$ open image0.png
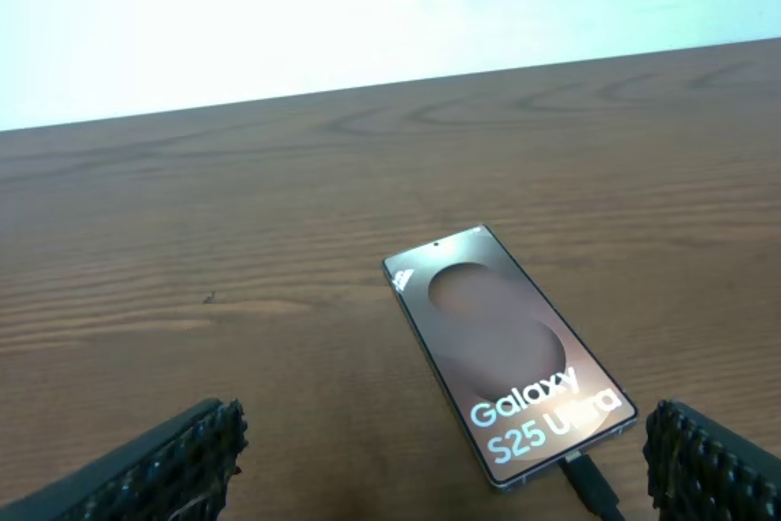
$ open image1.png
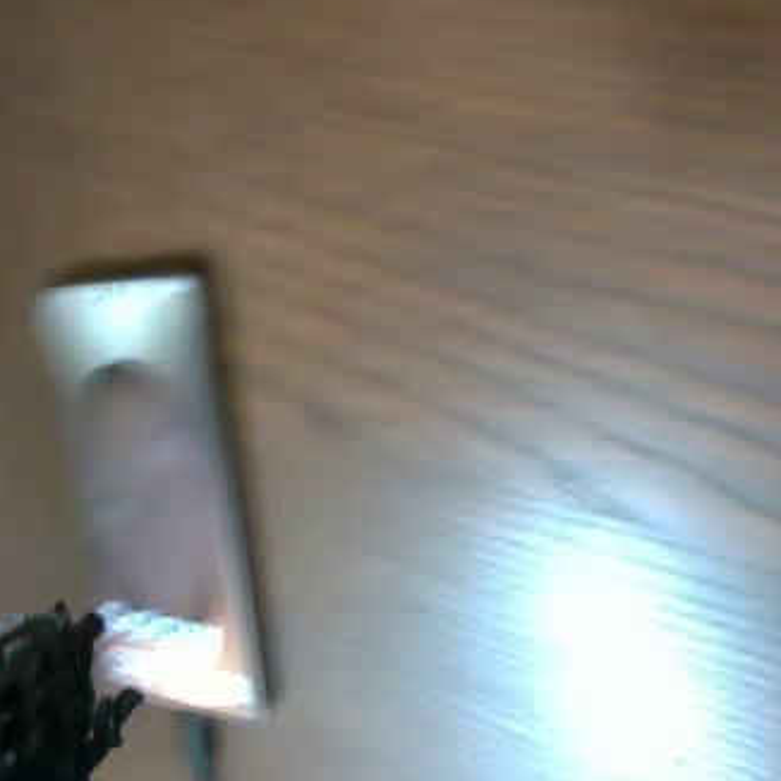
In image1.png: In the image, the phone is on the left.
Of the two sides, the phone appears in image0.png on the right.
